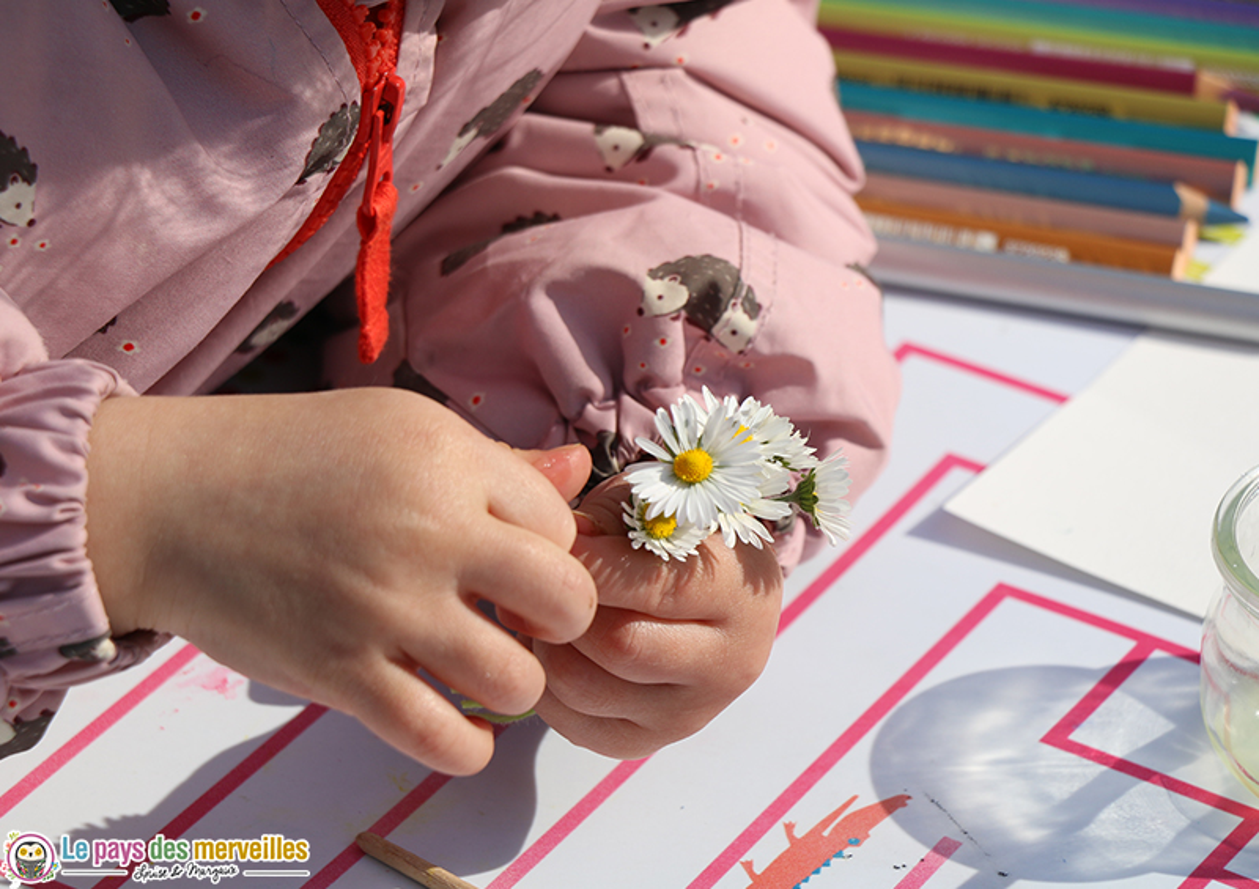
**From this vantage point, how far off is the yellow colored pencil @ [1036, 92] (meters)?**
0.404 meters.

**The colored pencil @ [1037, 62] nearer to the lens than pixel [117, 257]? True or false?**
False.

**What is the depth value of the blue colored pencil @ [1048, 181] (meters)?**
0.374 meters.

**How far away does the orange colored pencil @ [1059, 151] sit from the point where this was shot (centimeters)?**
38.5 centimeters.

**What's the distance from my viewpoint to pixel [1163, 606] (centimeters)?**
29.0 centimeters.

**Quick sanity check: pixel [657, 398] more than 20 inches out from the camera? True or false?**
False.

